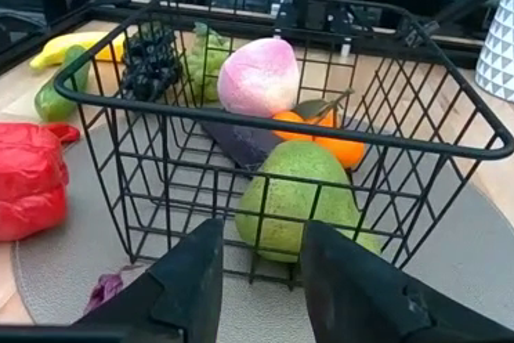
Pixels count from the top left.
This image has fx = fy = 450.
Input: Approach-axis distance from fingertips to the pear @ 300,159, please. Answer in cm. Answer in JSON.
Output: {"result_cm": 17.5}
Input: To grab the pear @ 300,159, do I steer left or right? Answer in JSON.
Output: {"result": "right"}
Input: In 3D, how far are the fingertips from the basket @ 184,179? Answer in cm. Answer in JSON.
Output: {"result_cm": 30.2}
